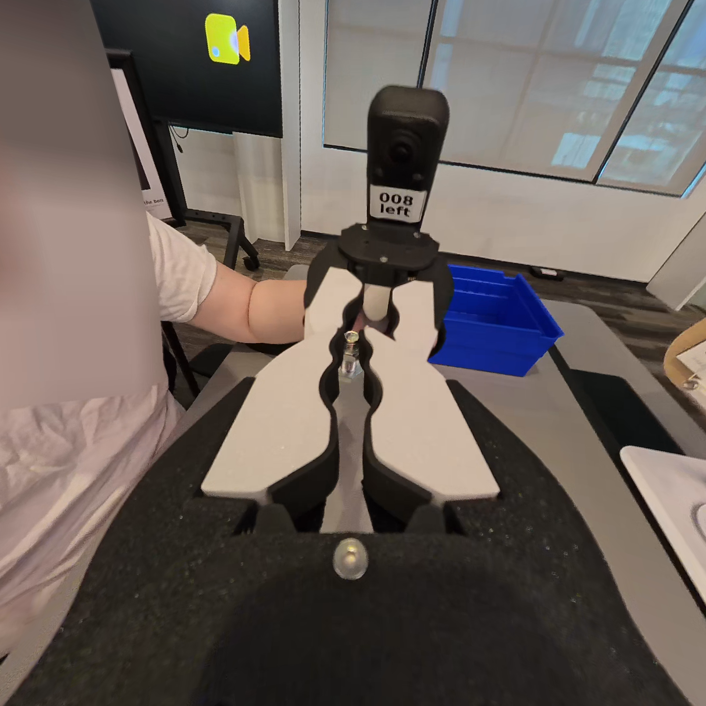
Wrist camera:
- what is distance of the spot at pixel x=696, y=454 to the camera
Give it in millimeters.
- 421 millimeters.
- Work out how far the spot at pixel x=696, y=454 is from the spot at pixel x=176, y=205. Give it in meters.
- 1.084 meters.
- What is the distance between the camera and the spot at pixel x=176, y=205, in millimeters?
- 716 millimeters.
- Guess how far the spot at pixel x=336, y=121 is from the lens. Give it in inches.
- 94.6 inches.
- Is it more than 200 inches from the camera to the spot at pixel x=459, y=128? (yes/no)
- No.
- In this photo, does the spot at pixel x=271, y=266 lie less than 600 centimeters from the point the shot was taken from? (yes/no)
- Yes.
